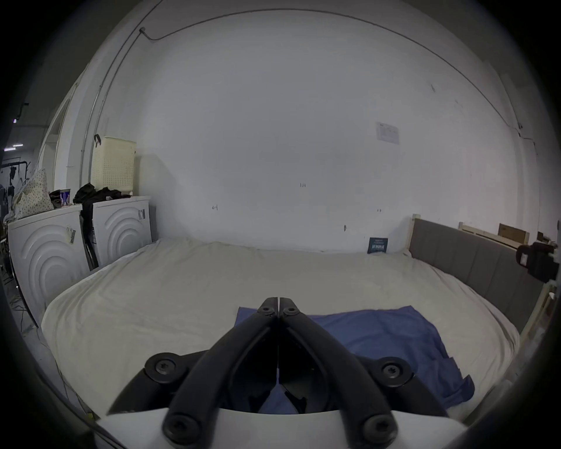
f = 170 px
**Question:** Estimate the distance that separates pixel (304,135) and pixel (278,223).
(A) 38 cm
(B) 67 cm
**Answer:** B

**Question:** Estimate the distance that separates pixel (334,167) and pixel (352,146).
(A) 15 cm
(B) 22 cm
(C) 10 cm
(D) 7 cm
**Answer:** B

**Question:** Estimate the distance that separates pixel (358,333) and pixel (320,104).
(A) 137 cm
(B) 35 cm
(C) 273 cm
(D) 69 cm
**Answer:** A

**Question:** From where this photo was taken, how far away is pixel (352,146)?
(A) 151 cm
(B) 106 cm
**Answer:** B

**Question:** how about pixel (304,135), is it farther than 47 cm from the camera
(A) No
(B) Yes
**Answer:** B

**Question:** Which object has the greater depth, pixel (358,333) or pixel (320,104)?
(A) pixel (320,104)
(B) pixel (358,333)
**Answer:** A

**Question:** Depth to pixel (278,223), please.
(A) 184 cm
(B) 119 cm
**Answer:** B

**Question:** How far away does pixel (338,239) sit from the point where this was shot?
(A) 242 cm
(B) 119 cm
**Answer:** B

